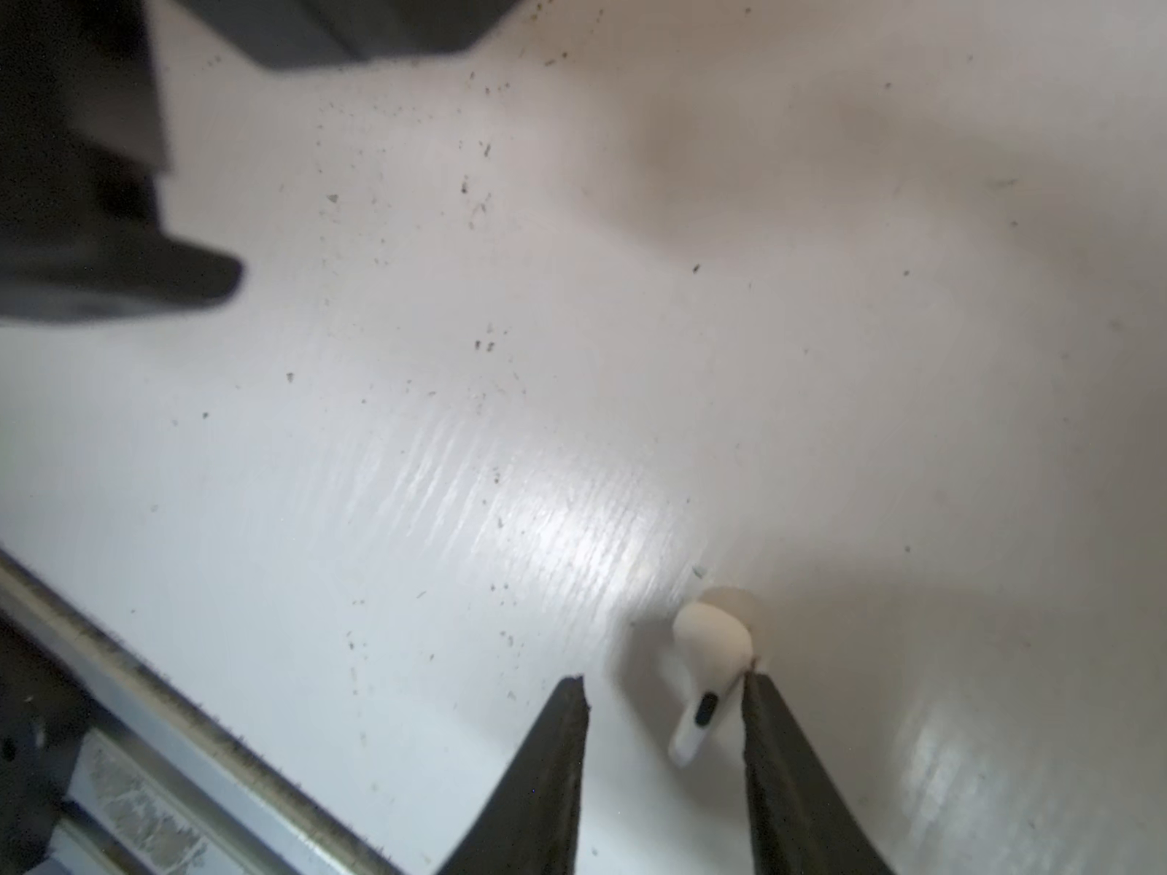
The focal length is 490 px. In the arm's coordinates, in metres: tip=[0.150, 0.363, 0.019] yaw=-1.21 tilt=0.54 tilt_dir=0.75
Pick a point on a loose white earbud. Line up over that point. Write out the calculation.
Loose white earbud: at (711, 650)
Where the gripper would land: (670, 679)
Error right in the picture ≈ 0.009 m
Error up in the picture ≈ 0.008 m
Picture right, in the arm's axes = (cos(yaw), sin(yaw)) = (cos(-1.21), sin(-1.21)) = (0.353, -0.936)
Picture up, in the arm's axes = (-sin(yaw), cos(yaw)) = (0.936, 0.353)
Move = error right × picture right + error up × picture up = 0.009 × (0.353, -0.936) + 0.008 × (0.936, 0.353) = (0.011, -0.006) m
Goal = tip + move = (0.150, 0.363) + (0.011, -0.006) = (0.161, 0.357) m
Distance to move = √(0.011² + (-0.006)²) = 0.013 m
Lined up already (within 0.02 m)? 0.013 < 0.02, so yes
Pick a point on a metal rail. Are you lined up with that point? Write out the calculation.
Metal rail: at (173, 712)
Where the gripper would land: (670, 679)
Error right in the picture ≈ -0.142 m
Error up in the picture ≈ -0.022 m
Picture right, in the arm's axes = (cos(yaw), sin(yaw)) = (cos(-1.21), sin(-1.21)) = (0.353, -0.936)
Picture up, in the arm's axes = (-sin(yaw), cos(yaw)) = (0.936, 0.353)
Move = error right × picture right + error up × picture up = -0.142 × (0.353, -0.936) + (-0.022) × (0.936, 0.353) = (-0.071, 0.125) m
Goal = tip + move = (0.150, 0.363) + (-0.071, 0.125) = (0.079, 0.488) m
Distance to move = √((-0.071)² + 0.125²) = 0.144 m
Lined up (within 0.02 m)? 0.144 ≥ 0.02, so no
